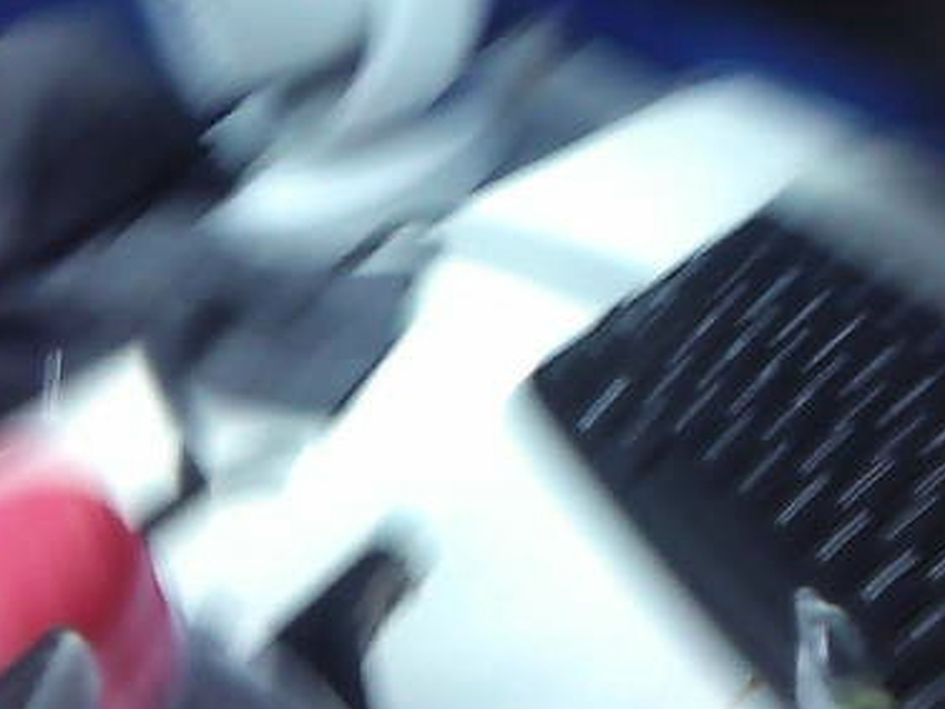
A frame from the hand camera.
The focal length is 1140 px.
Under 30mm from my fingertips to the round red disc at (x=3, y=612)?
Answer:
no
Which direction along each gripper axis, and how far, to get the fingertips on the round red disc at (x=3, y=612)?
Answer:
left 52mm, then down 24mm, then forward 21mm
